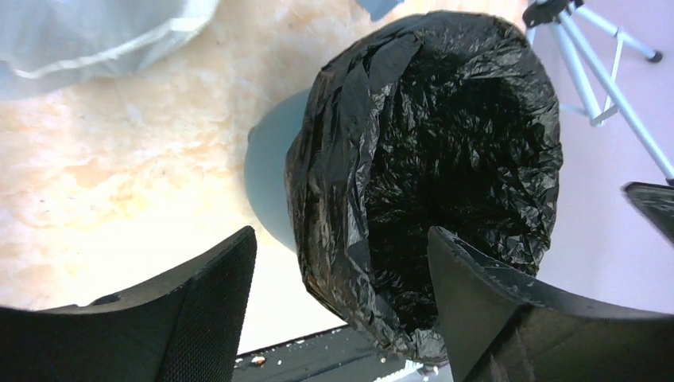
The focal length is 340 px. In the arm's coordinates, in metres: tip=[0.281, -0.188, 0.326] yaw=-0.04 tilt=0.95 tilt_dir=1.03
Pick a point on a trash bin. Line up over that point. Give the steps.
Trash bin: at (270, 169)
Spot straight below the gripper: (196, 189)
Error right in the image ≈ 0.094 m
Error up in the image ≈ 0.025 m
Image right, in the arm's axes = (cos(yaw), sin(yaw)) = (cos(-0.04), sin(-0.04)) = (0.999, -0.040)
Image up, in the arm's axes = (-sin(yaw), cos(yaw)) = (0.040, 0.999)
Move = error right × image right + error up × image up = 0.094 × (0.999, -0.040) + 0.025 × (0.040, 0.999) = (0.095, 0.021) m
New position = tip + move = (0.281, -0.188) + (0.095, 0.021) = (0.376, -0.167) m
Distance to move = √(0.095² + 0.021²) = 0.097 m
Already lined up (within 0.02 m)? 0.097 ≥ 0.02, so no
